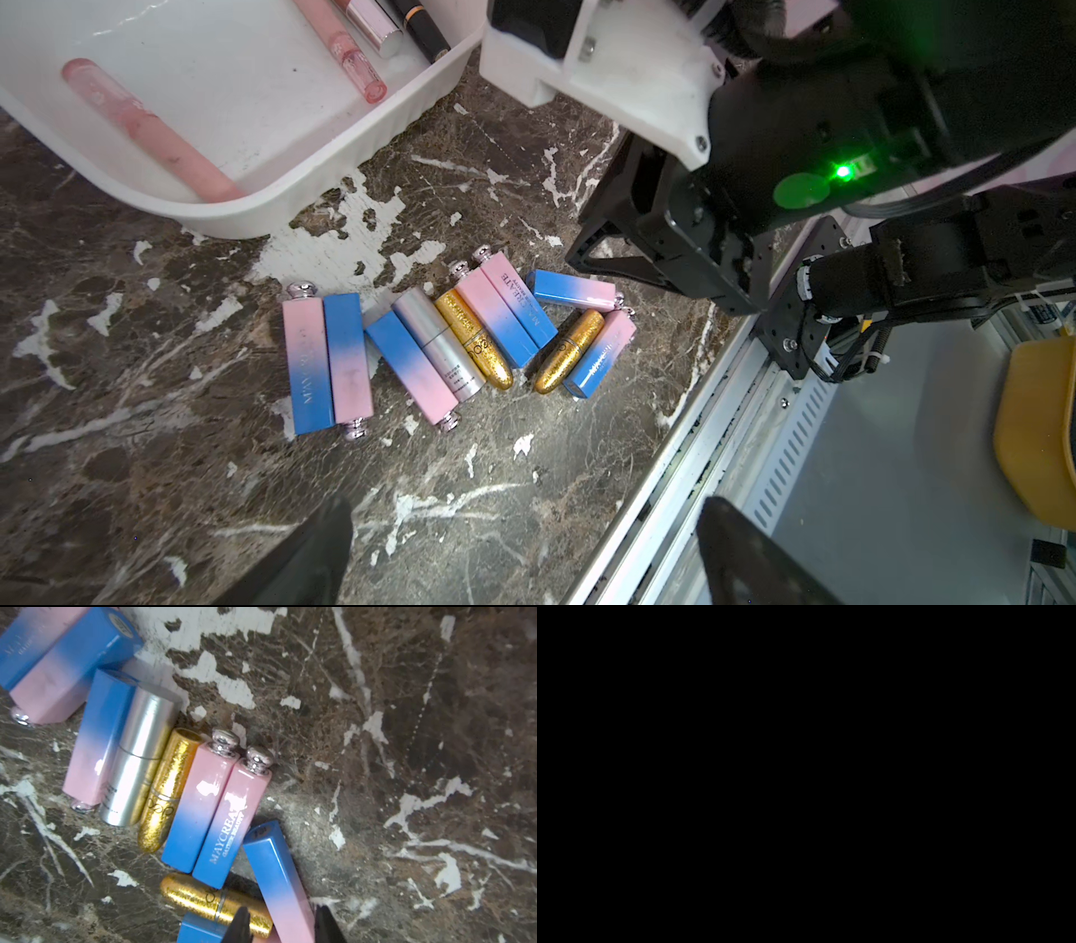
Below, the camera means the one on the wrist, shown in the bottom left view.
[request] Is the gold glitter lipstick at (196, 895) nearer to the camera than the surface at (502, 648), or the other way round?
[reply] The surface at (502, 648).
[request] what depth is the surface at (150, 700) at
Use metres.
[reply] 0.126 m.
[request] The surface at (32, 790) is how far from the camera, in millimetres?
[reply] 175 mm.
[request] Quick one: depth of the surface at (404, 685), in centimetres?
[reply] 12.7 cm.
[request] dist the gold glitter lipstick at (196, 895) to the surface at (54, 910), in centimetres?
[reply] 12.3 cm.
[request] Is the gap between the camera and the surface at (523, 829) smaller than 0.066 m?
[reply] No.
